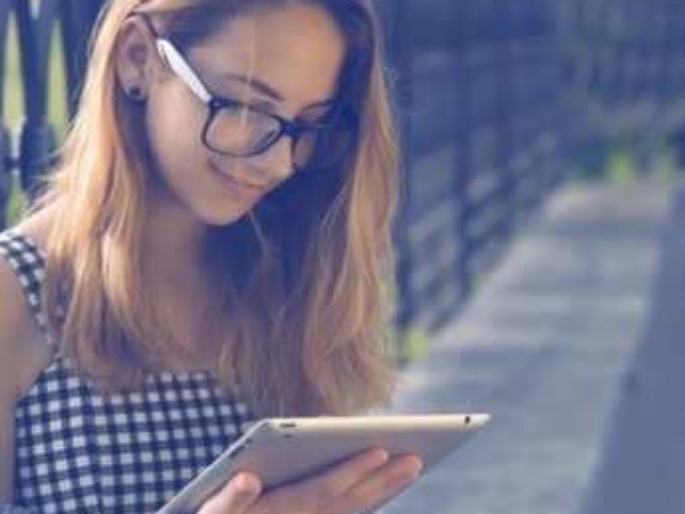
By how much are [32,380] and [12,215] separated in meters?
1.37

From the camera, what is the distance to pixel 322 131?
7.82 feet

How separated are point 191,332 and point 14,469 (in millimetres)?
248

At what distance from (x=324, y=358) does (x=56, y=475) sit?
1.11 ft

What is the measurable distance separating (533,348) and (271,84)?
201 inches

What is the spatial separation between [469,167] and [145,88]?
6819mm

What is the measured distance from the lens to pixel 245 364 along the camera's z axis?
2425mm

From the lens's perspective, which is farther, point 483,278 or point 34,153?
point 483,278

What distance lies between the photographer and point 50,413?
90.1 inches

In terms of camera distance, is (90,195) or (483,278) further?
(483,278)

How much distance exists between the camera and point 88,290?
2.29 metres

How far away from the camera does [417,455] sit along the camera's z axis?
228cm

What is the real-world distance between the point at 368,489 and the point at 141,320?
0.27 m

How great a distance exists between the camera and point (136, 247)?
2324mm

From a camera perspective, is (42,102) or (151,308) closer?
(151,308)

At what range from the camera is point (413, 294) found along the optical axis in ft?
23.8

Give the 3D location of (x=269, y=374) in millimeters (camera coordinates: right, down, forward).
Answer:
(-72, 115, 2446)

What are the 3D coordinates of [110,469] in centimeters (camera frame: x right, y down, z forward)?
(-22, 20, 234)

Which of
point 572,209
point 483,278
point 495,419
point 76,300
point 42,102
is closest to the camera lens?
point 76,300

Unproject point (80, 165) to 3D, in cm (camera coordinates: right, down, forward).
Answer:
(-25, -9, 236)

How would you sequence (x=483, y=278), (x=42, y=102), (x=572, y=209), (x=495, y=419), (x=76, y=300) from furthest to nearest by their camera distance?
1. (x=572, y=209)
2. (x=483, y=278)
3. (x=495, y=419)
4. (x=42, y=102)
5. (x=76, y=300)

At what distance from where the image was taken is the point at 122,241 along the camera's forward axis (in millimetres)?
2309

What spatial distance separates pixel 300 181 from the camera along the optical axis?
249cm
